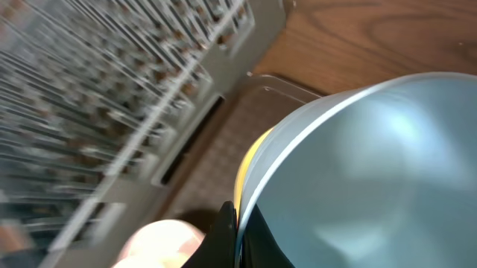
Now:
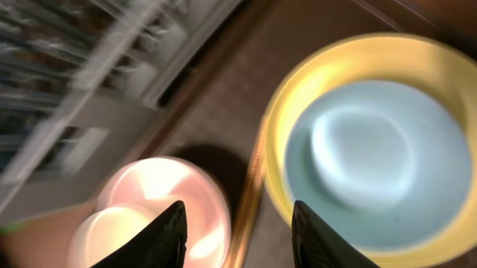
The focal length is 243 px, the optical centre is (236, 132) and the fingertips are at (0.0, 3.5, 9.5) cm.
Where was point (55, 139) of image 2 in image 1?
[89, 214]
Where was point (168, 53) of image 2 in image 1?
[167, 145]
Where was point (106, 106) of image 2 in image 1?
[125, 186]
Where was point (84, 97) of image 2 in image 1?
[112, 181]
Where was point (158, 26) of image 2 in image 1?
[160, 128]
